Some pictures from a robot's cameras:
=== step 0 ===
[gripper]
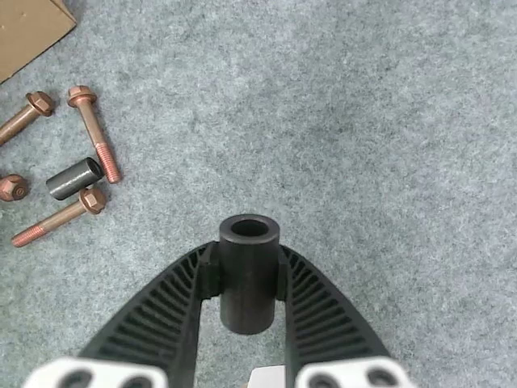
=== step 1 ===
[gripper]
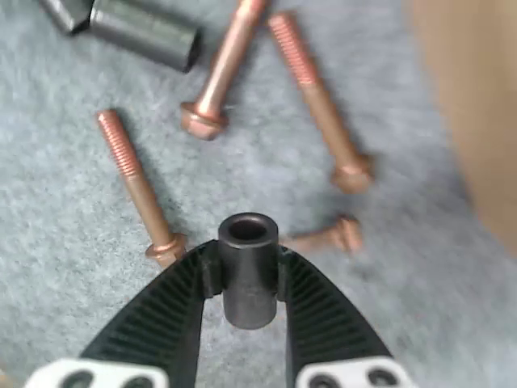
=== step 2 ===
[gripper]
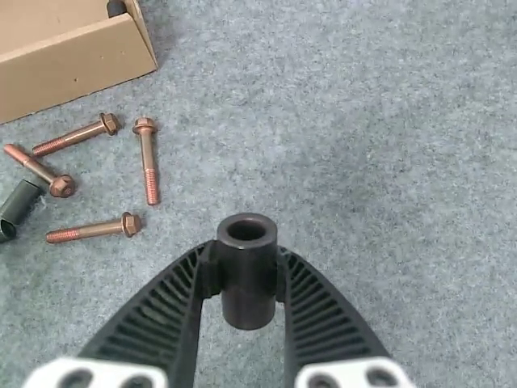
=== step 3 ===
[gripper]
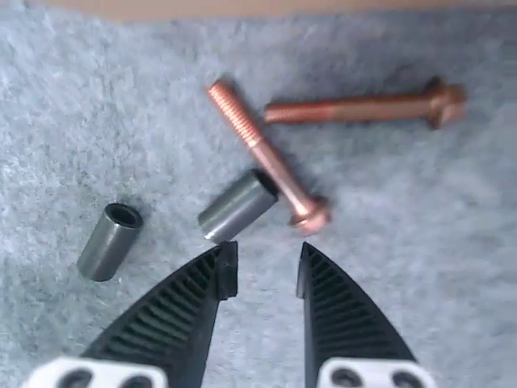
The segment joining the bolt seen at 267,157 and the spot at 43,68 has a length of 102 millimetres.
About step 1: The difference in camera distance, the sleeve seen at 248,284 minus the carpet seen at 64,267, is -73 millimetres.
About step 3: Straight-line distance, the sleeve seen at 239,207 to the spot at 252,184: 11 millimetres.
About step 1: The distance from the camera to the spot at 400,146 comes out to 159 millimetres.
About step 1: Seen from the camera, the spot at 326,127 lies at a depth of 145 millimetres.
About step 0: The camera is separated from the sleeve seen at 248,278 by 121 millimetres.
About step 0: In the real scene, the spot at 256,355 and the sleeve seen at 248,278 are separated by 150 millimetres, point to point.
